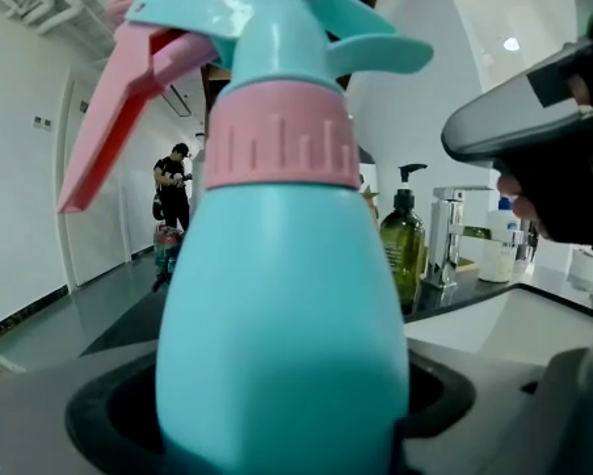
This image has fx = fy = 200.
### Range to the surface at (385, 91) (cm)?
123.5 cm

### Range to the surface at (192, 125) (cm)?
380.4 cm

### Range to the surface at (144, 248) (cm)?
248.4 cm

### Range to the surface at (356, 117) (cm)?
170.8 cm

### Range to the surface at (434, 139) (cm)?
89.5 cm

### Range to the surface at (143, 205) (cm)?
245.1 cm

